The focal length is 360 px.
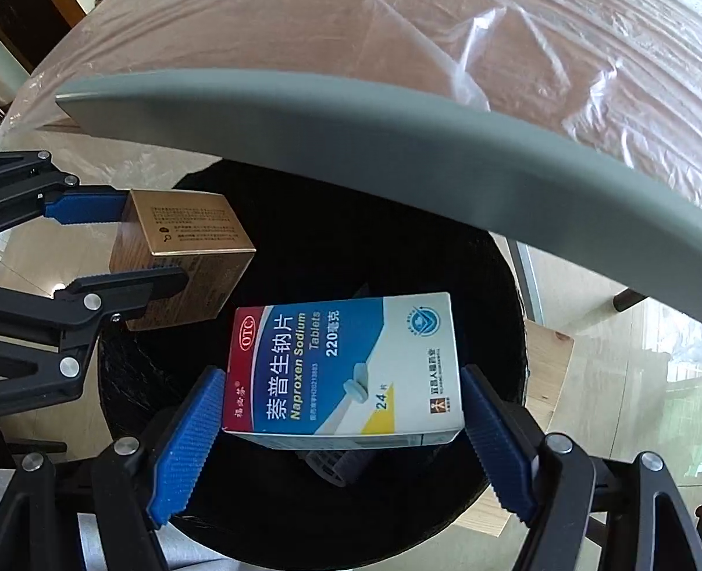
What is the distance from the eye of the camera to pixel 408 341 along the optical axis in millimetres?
107

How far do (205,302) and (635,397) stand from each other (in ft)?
3.652

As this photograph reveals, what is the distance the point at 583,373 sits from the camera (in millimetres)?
813

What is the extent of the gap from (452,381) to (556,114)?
3.65 inches

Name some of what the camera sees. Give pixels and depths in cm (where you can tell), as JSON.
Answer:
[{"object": "table", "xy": [420, 37], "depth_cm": 11.3}, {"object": "pill box", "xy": [344, 369], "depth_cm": 10.6}, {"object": "black bin", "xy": [501, 299]}]

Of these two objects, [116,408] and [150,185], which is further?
[150,185]

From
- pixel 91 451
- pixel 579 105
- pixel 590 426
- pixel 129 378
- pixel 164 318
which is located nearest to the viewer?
pixel 579 105

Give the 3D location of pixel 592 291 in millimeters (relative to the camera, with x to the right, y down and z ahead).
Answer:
(710, 18, 877)

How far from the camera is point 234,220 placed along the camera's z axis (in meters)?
0.160

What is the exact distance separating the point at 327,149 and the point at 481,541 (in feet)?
3.382

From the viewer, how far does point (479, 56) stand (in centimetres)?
10.6

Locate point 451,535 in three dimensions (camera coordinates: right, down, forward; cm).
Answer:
(27.0, 66.3, 75.3)

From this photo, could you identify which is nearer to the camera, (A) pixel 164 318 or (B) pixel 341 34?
(B) pixel 341 34

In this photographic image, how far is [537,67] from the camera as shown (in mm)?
102

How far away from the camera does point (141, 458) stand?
6.4cm

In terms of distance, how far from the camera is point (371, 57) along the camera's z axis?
4.39 inches

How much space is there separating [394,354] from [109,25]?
319mm

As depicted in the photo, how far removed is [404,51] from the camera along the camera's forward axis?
0.364ft
